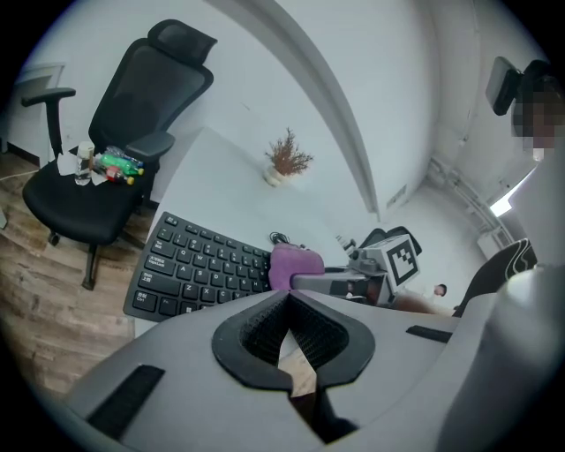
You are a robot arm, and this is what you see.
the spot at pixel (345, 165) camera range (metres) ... 1.283
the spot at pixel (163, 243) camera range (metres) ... 0.115
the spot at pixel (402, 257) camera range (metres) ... 0.154
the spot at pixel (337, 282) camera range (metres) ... 0.161
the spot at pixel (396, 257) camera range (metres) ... 0.154
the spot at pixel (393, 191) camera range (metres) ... 1.886
